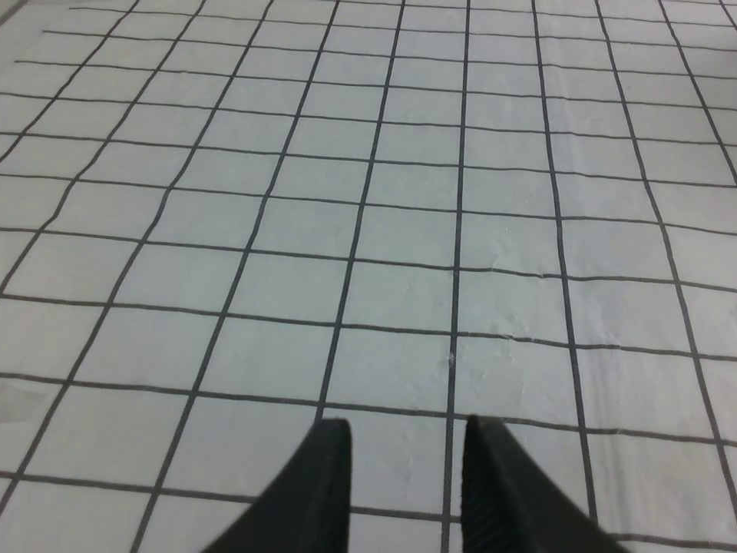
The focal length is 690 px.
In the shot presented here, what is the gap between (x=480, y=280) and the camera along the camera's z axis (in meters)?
0.30

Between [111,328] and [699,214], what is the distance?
274 millimetres

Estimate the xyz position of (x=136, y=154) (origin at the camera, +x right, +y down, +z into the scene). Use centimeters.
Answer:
(-12.5, -6.6, 37.8)

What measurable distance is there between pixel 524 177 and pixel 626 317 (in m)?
0.10

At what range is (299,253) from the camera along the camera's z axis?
31.9 centimetres

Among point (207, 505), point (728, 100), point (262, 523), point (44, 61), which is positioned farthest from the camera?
point (44, 61)

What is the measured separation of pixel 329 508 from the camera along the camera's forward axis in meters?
0.09

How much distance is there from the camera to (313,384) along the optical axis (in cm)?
26.6

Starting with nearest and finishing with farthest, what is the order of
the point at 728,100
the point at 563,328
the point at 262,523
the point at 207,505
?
the point at 262,523 → the point at 207,505 → the point at 563,328 → the point at 728,100

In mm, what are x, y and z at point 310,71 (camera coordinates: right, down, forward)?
(-37, -130, 443)

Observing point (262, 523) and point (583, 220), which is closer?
point (262, 523)

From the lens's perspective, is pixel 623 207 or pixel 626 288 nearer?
pixel 626 288

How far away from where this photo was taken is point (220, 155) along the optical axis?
37.7 centimetres

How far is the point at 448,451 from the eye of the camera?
0.24m

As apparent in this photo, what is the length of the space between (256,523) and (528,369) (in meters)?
0.20

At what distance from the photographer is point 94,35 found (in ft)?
1.59

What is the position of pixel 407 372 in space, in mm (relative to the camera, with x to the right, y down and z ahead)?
(15, 38, 269)

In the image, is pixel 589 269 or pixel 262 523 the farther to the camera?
pixel 589 269

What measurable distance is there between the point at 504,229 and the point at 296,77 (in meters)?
0.19

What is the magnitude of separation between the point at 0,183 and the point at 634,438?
0.32 metres

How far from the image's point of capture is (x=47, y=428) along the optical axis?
25.4cm

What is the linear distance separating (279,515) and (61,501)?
0.18 metres

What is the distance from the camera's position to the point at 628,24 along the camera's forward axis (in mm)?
484
